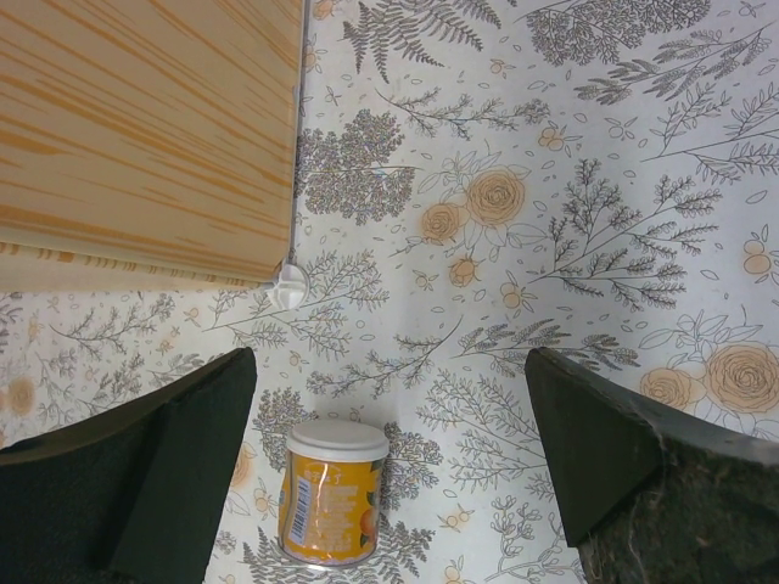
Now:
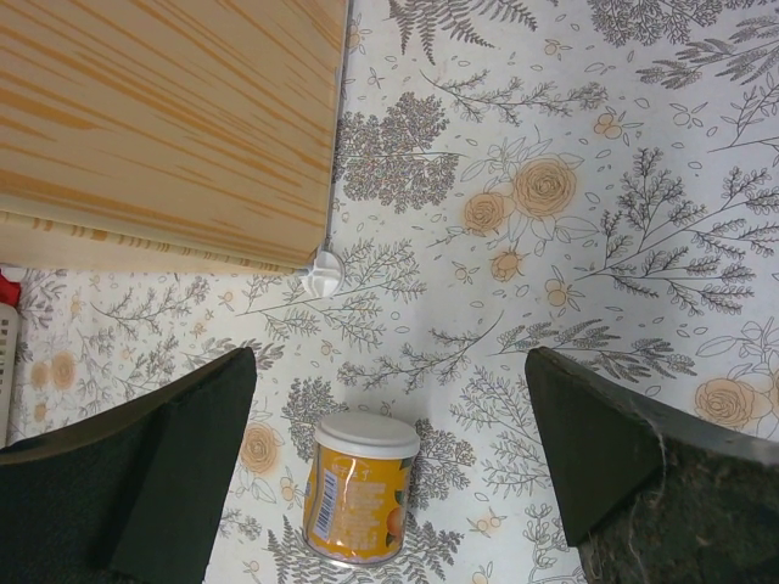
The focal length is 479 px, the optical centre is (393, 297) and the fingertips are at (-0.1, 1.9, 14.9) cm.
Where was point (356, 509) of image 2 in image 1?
[330, 513]
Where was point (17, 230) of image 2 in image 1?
out of view
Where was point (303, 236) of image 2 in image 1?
[268, 250]
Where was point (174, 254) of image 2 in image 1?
[141, 273]
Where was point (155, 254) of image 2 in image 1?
[119, 274]
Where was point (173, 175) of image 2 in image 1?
[138, 196]
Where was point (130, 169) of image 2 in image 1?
[96, 192]
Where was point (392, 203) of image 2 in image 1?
[353, 216]
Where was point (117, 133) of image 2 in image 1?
[82, 157]
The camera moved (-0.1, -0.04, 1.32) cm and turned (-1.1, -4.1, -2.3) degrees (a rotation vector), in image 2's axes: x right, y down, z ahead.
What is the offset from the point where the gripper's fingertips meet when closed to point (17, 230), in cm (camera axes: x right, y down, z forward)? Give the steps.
Match in image 1: out of view, so can't triangulate
Estimated depth ≈ 19.8 cm
Right of the camera ≈ -15.8 cm
Down from the camera ≈ -2.8 cm
From the fingertips = (right, down, depth) − fingertips = (-15.8, -2.8, 19.8) − (-0.1, 1.9, 14.9) = (-15.7, -4.7, 4.9) cm
Would the fingertips close on that exact spot? no
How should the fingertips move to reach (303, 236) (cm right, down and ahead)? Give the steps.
Match in image 1: (268, 250)
Lens distortion: small
Corrected for the turn = (268, 250) rotated by (1.1, 4.1, 2.3) degrees = (306, 237)
Shift in x = 306 − 303 = 3 px, too small to triangulate
Estimated depth ≈ 33.6 cm
Right of the camera = (x − centre x) × depth ÷ focal length = (303 − 393) × 33.6 ÷ 479 = -6.3 cm
Down from the camera = (y − centre y) × depth ÷ focal length = (236 − 297) × 33.6 ÷ 479 = -4.3 cm
From the fingertips = (right, down, depth) − fingertips = (-6.3, -4.3, 33.6) − (-0.1, 1.9, 14.9) = (-6.2, -6.2, 18.7) cm
Would the fingertips close on that exact spot? no
